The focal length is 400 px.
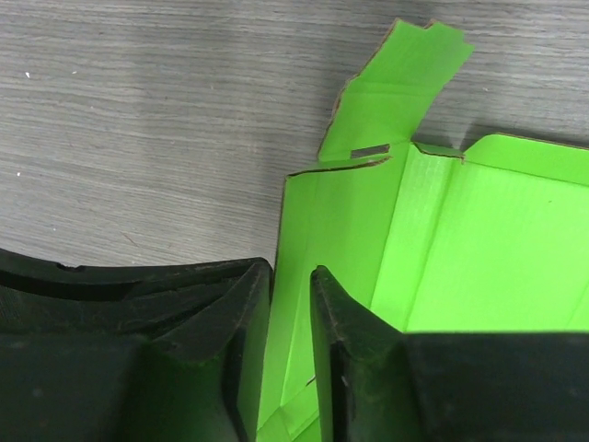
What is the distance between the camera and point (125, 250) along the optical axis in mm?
281

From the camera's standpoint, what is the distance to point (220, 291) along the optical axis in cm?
13.9

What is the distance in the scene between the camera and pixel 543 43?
0.173m

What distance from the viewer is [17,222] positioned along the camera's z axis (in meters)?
0.301

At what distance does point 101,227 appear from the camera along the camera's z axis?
0.279m

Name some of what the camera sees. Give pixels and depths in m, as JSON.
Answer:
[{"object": "paper box", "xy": [498, 239], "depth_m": 0.198}]

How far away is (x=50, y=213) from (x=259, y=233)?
0.162 meters

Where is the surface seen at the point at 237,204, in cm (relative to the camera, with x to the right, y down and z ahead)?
(-3.4, -1.0, 24.3)

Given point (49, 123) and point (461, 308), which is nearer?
point (461, 308)

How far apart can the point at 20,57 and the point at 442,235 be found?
275 millimetres

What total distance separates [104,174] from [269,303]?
18.4cm

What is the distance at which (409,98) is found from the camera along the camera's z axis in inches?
6.89

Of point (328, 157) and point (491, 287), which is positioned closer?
point (328, 157)

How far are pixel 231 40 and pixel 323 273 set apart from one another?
143mm

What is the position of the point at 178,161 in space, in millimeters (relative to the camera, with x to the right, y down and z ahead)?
(-71, -36, 244)

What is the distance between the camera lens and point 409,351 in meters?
0.034

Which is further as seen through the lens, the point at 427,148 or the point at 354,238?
the point at 427,148

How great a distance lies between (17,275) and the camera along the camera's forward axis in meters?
0.107
